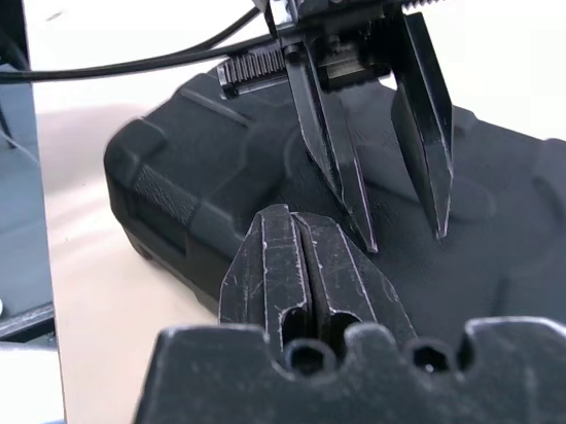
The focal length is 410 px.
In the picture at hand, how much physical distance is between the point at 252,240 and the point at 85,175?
208 millimetres

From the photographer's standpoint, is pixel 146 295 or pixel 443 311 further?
pixel 146 295

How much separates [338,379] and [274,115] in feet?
0.515

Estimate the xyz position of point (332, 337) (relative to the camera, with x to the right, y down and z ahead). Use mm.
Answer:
(8, 19, 63)

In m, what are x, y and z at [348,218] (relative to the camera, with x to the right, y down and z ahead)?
(0.023, 0.002, 0.144)

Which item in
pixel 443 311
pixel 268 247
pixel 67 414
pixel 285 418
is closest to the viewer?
pixel 285 418

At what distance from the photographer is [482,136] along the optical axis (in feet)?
0.624

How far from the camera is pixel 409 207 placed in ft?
0.513

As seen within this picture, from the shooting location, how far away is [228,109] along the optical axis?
191 millimetres

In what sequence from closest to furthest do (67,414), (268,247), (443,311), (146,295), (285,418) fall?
(285,418), (268,247), (443,311), (67,414), (146,295)

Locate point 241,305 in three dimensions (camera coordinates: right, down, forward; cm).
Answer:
(-0.7, 1.5, 6.5)

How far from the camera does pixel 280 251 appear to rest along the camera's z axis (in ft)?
0.238

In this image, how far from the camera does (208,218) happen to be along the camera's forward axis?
0.149m

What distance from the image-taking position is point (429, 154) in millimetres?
143

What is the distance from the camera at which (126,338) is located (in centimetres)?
17.8

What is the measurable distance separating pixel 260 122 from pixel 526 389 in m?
0.157

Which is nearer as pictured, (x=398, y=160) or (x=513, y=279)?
(x=513, y=279)

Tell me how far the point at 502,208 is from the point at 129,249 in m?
0.174

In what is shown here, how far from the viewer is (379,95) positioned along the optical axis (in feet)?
0.668

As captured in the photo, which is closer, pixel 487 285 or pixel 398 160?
pixel 487 285

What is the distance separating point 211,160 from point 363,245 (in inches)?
2.76

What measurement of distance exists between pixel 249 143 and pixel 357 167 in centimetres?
5.3

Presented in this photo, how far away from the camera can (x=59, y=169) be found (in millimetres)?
252
